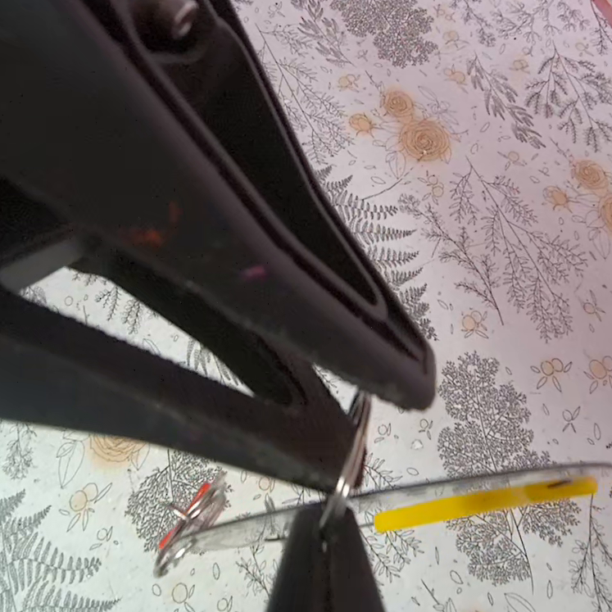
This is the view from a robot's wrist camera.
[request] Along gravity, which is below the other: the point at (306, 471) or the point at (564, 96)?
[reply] It's the point at (564, 96).
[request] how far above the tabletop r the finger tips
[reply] I'd estimate 277 mm.
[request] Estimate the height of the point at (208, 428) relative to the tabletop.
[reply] Its height is 300 mm.
